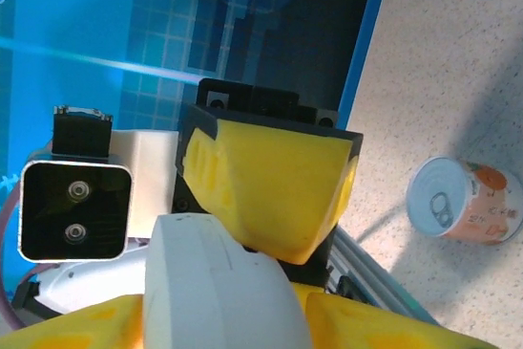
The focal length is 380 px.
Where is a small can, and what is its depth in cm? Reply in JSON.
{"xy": [467, 203], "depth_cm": 30.5}
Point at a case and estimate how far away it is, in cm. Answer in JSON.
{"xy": [223, 314], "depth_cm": 6.3}
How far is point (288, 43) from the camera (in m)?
0.69
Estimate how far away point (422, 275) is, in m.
0.42
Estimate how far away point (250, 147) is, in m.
0.09
